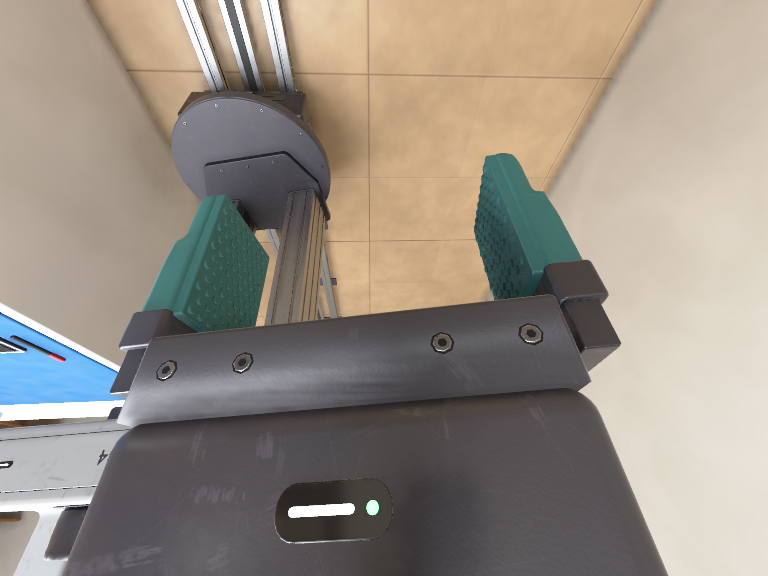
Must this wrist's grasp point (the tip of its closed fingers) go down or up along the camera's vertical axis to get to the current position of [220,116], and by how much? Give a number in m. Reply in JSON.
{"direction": "up", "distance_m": 0.398}

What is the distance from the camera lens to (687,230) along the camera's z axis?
29.47 inches

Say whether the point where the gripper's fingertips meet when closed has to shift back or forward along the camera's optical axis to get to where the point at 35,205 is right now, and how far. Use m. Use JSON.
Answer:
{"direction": "forward", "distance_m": 0.503}

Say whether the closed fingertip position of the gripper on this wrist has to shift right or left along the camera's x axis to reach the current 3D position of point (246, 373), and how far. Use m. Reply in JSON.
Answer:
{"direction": "left", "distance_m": 0.020}

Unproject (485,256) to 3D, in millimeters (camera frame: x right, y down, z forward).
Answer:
(40, -13, 123)

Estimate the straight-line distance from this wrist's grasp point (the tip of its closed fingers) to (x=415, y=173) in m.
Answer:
1.171

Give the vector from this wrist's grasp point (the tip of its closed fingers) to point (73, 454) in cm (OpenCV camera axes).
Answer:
(-36.6, 23.2, 24.6)

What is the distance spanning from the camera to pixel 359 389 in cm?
6.1

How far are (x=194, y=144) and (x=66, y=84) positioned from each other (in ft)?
0.853

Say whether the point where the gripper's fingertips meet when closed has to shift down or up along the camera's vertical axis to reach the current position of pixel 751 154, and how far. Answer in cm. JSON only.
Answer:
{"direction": "up", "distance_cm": 23.8}

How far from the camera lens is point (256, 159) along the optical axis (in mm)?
854

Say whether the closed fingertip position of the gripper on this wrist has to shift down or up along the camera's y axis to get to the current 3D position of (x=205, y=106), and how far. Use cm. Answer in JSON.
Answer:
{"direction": "up", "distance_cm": 41.0}

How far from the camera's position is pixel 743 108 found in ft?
2.078

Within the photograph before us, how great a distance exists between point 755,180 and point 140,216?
1502 millimetres

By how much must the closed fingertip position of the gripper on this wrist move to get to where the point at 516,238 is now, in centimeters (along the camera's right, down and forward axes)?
(4.7, 1.7, -4.0)

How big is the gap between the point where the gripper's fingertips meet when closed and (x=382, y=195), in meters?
1.218

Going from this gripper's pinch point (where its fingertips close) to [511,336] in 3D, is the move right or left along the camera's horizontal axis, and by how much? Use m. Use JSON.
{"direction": "right", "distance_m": 0.035}

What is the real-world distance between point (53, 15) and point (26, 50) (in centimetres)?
13.2

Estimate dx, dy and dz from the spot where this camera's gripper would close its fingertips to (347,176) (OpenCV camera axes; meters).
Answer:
(-0.133, -0.406, 1.081)

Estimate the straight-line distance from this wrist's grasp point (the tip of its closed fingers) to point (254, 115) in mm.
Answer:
823
